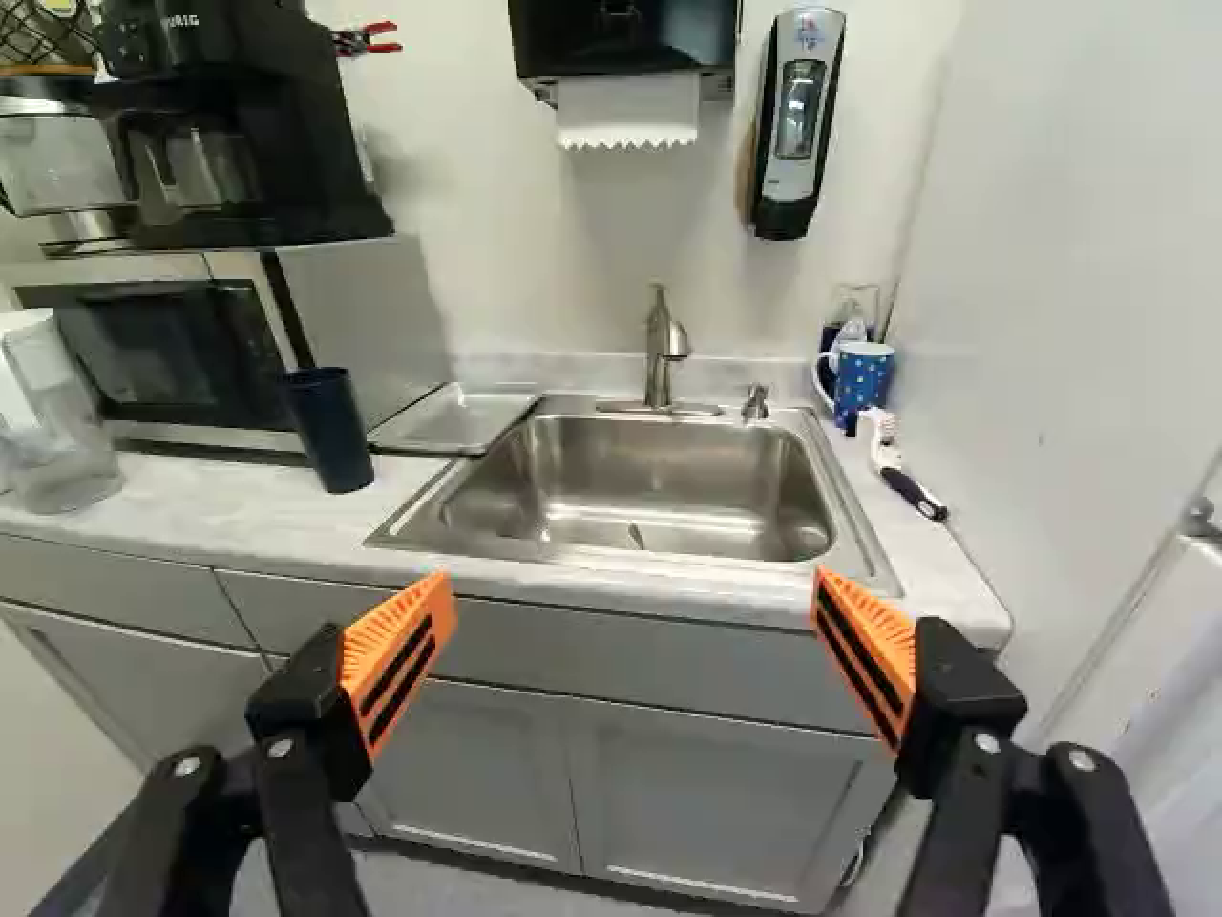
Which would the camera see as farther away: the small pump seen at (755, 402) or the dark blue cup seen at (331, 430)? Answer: The small pump.
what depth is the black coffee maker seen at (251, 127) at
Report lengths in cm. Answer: 62 centimeters.
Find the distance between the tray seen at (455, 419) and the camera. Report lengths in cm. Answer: 90 centimeters.
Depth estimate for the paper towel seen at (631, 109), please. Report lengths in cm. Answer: 62 centimeters.
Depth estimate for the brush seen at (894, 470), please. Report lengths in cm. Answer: 64 centimeters.
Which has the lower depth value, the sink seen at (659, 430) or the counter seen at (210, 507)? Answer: The counter.
